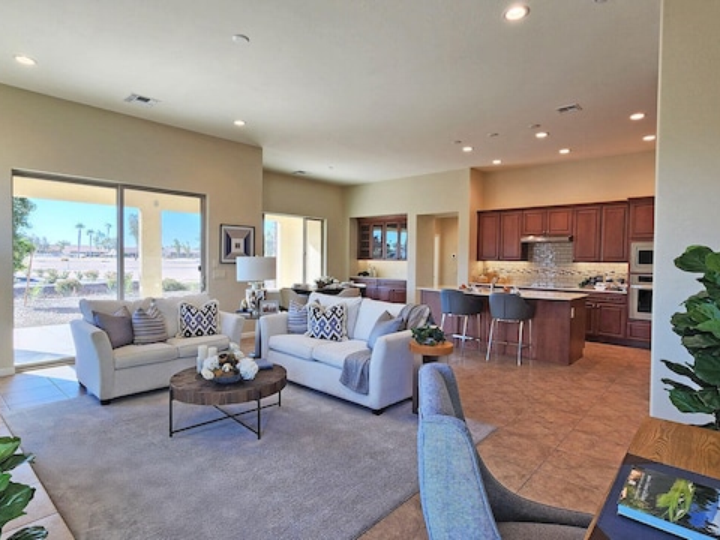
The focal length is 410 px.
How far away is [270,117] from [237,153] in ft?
4.87

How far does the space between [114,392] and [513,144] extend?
6.12 meters

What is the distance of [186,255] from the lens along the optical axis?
6.23m

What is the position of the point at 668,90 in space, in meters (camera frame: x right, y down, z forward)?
(1.97, -1.14, 2.61)

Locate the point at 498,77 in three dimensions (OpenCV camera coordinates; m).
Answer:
(1.37, -1.90, 4.04)

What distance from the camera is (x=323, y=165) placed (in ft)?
26.4

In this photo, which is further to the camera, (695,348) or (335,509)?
(335,509)

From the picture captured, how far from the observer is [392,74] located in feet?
13.2

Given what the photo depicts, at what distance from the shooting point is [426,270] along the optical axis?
9239 mm

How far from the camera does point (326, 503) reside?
2.29 m

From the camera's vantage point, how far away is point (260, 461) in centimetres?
276

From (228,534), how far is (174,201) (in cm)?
509

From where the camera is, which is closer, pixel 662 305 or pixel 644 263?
pixel 662 305

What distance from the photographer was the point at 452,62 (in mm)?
3755

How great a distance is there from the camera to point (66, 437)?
308 centimetres

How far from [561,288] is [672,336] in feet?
17.3

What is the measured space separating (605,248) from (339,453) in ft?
20.0

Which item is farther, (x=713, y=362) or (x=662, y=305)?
(x=662, y=305)

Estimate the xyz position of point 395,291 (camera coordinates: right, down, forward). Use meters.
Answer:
(0.80, 0.49, 9.32)

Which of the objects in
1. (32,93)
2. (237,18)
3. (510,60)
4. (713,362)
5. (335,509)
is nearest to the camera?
(713,362)

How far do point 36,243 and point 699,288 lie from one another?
646 cm

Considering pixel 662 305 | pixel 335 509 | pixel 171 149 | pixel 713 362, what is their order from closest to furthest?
1. pixel 713 362
2. pixel 335 509
3. pixel 662 305
4. pixel 171 149

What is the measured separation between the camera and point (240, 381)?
3146mm
